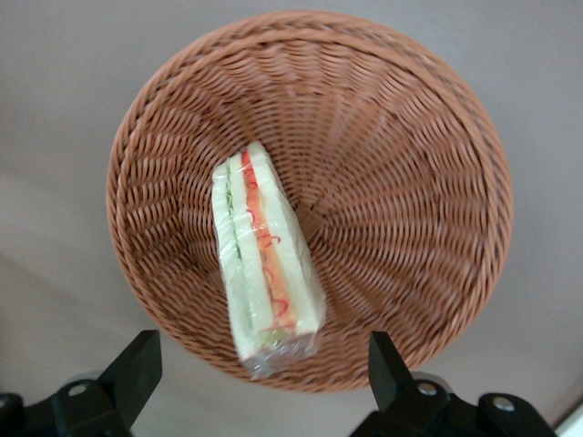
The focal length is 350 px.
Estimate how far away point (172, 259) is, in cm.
31.4
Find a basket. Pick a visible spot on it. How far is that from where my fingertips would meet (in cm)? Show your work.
Where the fingertips would meet: at (267, 336), depth ~ 16.3 cm
Basket: at (392, 182), depth ~ 27.7 cm
Forward = object depth - fingertip depth = 27.7 - 16.3 = 11.4 cm
Right of the fingertips ~ 8.9 cm
Down from the fingertips ~ -8.4 cm
Distance = sqrt(forward**2 + right**2 + down**2) = sqrt(11.4**2 + 8.9**2 + (-8.4)**2) = 16.7 cm
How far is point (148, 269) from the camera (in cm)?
29.5
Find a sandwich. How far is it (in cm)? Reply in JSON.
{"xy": [265, 264], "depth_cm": 21.6}
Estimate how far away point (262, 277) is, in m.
0.212
